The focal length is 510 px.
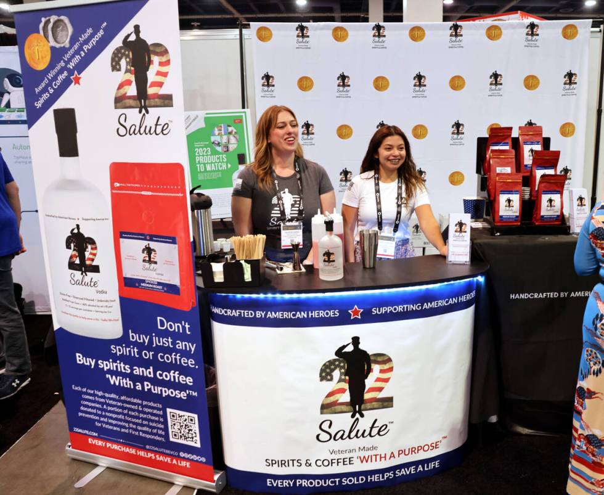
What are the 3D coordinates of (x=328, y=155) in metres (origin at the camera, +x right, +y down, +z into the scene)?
(0.23, -0.79, 4.35)

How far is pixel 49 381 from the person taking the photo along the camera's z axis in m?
3.25

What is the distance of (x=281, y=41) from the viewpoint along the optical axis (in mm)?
4117

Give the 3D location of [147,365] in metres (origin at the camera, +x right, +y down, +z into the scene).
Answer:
(-0.64, 0.48, 2.08)

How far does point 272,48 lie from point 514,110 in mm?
2105

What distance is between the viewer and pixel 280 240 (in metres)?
2.72

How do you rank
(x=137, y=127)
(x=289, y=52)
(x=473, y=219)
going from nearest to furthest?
(x=137, y=127) < (x=473, y=219) < (x=289, y=52)

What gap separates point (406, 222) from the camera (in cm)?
277

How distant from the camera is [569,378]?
7.66 feet

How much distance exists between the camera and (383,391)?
2.01 meters

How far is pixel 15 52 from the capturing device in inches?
157

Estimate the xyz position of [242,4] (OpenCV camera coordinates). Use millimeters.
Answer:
(-1224, -5009, 10398)

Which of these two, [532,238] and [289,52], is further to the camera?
[289,52]

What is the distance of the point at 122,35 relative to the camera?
180 cm

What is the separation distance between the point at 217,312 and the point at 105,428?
827 millimetres

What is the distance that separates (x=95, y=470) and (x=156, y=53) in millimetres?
1816

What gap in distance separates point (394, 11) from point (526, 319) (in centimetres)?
999

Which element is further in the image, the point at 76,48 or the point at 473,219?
the point at 473,219

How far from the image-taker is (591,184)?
4562 mm

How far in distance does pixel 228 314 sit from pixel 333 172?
2.67 metres

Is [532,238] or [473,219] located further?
[473,219]

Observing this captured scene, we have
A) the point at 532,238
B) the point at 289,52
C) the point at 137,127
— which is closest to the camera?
the point at 137,127

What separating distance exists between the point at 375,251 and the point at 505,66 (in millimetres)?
2905
